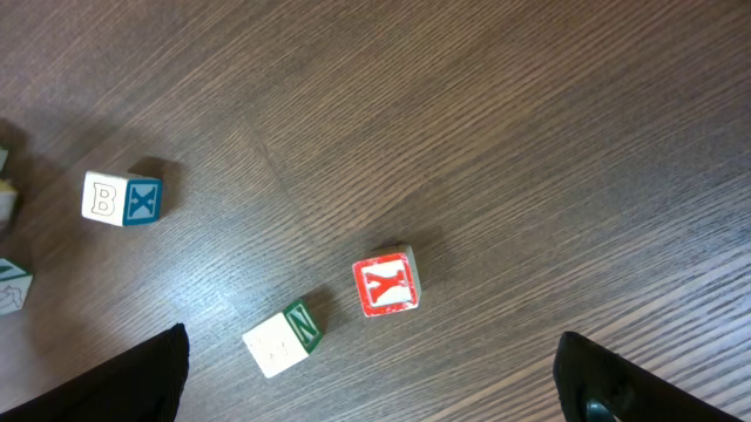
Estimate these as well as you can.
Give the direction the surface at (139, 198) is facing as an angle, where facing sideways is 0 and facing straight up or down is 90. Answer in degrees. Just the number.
1
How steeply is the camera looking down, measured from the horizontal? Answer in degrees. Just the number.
79
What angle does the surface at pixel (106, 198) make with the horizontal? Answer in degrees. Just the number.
0
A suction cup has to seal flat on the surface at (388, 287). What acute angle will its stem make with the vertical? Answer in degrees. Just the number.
1
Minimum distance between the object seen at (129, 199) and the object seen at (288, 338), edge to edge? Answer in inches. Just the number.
3.8
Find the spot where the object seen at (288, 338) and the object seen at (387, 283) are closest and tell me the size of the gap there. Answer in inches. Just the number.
1.5
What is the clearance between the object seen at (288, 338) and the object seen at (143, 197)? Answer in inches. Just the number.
3.9
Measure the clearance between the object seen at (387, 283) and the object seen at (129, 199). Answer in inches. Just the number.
5.6
